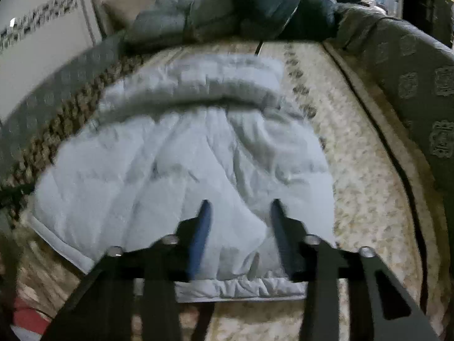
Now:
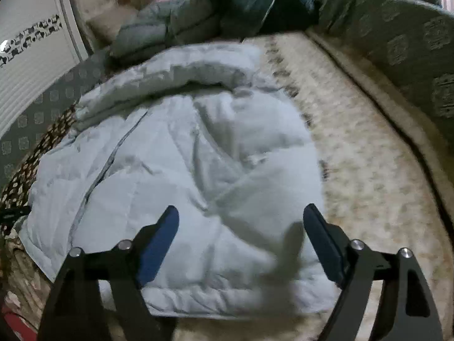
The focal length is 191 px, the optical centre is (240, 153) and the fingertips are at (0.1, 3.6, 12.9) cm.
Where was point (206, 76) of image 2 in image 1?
[240, 95]
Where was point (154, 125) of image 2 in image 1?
[194, 137]
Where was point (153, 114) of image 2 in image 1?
[191, 126]
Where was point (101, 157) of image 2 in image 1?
[141, 162]
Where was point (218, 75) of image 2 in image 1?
[251, 95]
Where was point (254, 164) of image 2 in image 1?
[288, 181]
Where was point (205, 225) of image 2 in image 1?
[250, 226]
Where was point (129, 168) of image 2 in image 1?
[175, 176]
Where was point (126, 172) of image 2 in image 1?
[173, 180]
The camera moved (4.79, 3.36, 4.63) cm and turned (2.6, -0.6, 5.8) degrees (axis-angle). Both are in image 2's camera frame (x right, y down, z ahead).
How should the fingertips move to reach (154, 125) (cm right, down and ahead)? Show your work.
In image 1: (194, 137)
Lens distortion: too large to triangulate
Depth by eye ≈ 23.6 cm
Right of the camera ≈ -11.5 cm
Down from the camera ≈ -3.9 cm
Offset = (right, down, depth) - fingertips = (-11.5, -3.9, 23.6) - (0.1, 3.6, 12.9) = (-11.6, -7.5, 10.7) cm
Between the fingers? no
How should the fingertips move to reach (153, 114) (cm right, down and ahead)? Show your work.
In image 1: (191, 126)
Lens distortion: too large to triangulate
Depth by eye ≈ 25.5 cm
Right of the camera ≈ -12.7 cm
Down from the camera ≈ -5.7 cm
Offset = (right, down, depth) - fingertips = (-12.7, -5.7, 25.5) - (0.1, 3.6, 12.9) = (-12.8, -9.3, 12.6) cm
Between the fingers? no
